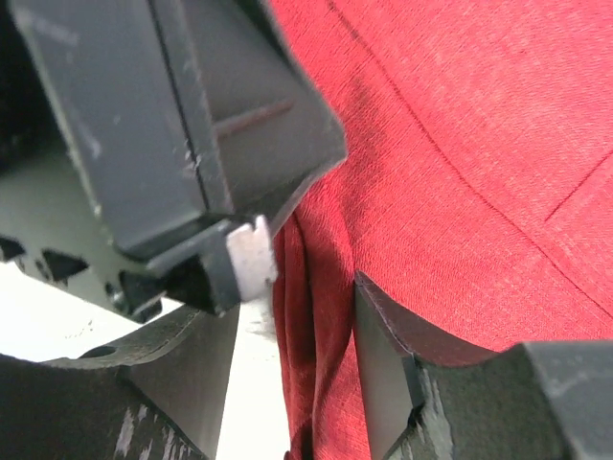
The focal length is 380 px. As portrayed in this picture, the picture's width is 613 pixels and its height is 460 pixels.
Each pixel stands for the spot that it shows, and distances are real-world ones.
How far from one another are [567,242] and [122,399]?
0.193 metres

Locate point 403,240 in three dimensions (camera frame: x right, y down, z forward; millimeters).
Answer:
(40, 3, 158)

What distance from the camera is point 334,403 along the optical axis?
15.0cm

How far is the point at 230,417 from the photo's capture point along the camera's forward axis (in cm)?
17.4

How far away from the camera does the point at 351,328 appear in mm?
142

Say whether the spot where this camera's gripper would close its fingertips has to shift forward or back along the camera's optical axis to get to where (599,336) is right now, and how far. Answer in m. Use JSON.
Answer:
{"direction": "forward", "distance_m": 0.048}

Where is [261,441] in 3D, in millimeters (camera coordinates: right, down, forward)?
(-23, 102, 182)

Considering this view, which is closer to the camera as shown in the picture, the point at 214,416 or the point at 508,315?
the point at 214,416

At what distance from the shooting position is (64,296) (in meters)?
0.144

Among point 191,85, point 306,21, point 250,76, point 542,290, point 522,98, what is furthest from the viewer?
point 542,290

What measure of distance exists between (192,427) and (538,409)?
7.8 cm

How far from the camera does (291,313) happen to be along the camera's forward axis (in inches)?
5.78

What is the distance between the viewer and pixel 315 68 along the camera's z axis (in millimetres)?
132

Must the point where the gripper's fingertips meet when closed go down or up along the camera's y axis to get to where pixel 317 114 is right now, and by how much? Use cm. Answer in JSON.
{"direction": "up", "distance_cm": 5.5}

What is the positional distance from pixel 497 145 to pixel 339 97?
0.070 metres

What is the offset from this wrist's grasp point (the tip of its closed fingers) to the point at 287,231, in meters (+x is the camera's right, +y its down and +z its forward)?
(-0.002, -0.020, -0.008)

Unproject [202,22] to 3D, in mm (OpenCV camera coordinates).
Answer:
(-21, -42, 74)

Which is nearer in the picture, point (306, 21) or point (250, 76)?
point (250, 76)

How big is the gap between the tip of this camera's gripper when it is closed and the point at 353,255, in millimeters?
27

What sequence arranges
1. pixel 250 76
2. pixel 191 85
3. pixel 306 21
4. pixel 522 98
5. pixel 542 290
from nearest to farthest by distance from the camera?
pixel 191 85
pixel 250 76
pixel 306 21
pixel 522 98
pixel 542 290

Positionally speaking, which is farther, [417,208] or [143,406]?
[417,208]

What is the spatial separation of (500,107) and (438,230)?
5.5 centimetres

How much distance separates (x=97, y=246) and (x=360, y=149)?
115 millimetres

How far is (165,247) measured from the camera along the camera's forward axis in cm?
4.0

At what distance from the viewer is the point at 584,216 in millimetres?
172

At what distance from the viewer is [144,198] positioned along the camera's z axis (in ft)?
0.135
